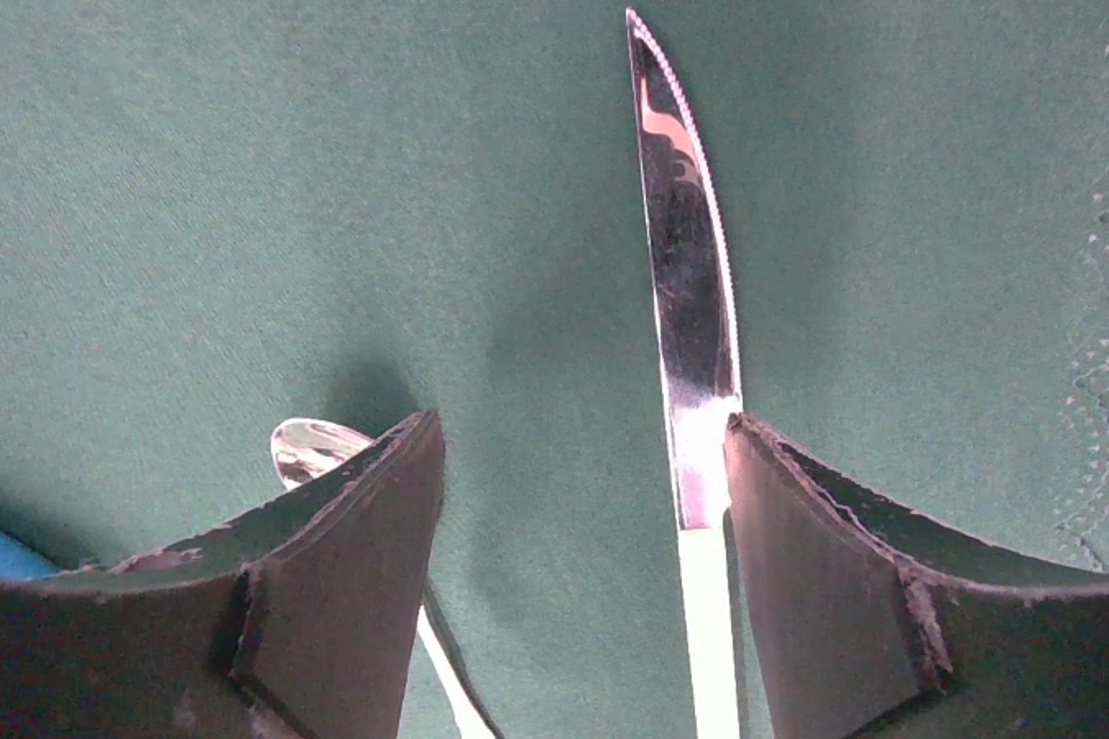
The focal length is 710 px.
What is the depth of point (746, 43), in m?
0.14
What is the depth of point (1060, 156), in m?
0.14
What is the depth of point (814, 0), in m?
0.13
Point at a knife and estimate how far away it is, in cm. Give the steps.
Pixel: (692, 283)
Edge pixels: (661, 375), (738, 368)
Size in pixels = sqrt((738 - 661)^2 + (375 - 368)^2) = 77 px
True size: about 1.8 cm
Depth = focal length * true size / size in pixels = 710 * 1.8 / 77 = 16.6 cm
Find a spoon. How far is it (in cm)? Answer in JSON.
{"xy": [314, 444], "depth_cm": 16.0}
